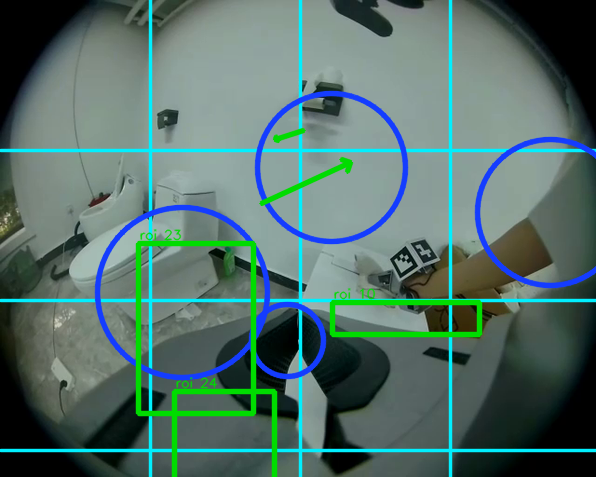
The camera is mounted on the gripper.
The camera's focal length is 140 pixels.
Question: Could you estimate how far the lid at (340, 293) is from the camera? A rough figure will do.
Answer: Roughly 36 centimeters from the viewpoint.

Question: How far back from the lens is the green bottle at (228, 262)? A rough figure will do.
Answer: Its depth is about 89 centimeters.

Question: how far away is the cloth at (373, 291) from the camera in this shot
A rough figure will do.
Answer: Around 37 centimeters.

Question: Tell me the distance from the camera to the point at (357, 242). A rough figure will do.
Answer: Close to 69 centimeters.

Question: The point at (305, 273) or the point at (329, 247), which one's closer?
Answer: The point at (329, 247) is the nearer one.

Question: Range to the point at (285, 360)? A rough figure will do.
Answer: Depth: 9 centimeters.

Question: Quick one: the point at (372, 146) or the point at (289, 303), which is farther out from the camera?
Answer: Farther: the point at (289, 303)

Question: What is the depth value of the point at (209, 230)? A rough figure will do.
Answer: The depth is 62 centimeters.

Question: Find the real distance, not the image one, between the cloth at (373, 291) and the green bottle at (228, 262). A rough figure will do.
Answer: ~87 centimeters

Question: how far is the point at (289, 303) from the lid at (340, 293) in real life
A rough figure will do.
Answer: Approximately 59 centimeters.

